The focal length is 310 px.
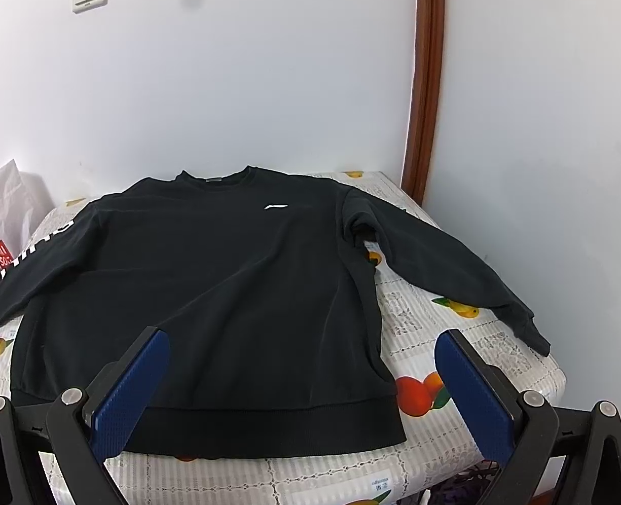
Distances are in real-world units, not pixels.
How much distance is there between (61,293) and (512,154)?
0.864m

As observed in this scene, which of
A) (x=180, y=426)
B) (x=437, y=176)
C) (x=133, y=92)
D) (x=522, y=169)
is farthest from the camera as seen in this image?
(x=437, y=176)

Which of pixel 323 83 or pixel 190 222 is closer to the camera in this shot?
pixel 190 222

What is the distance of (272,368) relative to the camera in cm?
32.9

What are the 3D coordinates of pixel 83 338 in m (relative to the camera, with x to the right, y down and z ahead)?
(-0.313, 0.123, 0.338)

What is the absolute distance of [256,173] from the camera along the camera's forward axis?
27.93 inches

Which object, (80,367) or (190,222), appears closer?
(80,367)

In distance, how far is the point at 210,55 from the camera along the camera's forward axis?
593mm

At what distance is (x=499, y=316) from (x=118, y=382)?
473mm

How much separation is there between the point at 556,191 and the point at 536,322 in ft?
0.822

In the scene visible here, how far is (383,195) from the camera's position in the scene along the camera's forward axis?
693 millimetres

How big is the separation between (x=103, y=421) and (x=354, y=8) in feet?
2.747

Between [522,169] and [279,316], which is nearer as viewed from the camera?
[279,316]

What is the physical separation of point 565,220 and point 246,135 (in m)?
0.727

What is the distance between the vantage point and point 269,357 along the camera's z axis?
34.1cm

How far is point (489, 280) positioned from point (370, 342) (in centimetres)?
24.6

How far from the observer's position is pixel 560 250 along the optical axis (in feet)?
1.376

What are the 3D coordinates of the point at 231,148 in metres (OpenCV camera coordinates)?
(-0.199, -0.263, 0.744)

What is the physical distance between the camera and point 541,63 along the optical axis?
0.368 m

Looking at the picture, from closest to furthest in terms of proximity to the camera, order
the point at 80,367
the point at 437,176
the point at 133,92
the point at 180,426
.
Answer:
the point at 180,426, the point at 80,367, the point at 133,92, the point at 437,176

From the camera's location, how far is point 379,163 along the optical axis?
84.3cm

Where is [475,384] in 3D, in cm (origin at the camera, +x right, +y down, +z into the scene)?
(5.0, 4.0, 7.9)

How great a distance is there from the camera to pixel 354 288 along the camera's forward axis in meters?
0.410
